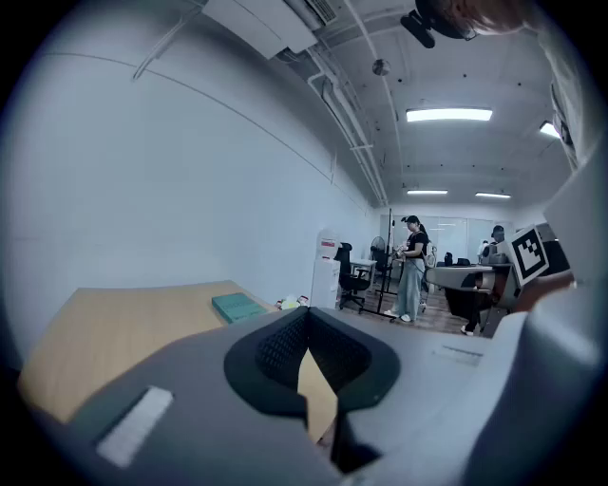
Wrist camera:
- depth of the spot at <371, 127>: 7.4ft
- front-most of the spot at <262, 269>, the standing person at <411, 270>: the spot at <262, 269>
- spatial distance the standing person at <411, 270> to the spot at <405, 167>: 11.9ft
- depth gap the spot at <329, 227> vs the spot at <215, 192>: 4.1ft
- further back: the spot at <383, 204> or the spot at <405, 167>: the spot at <383, 204>
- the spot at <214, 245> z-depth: 3.0ft
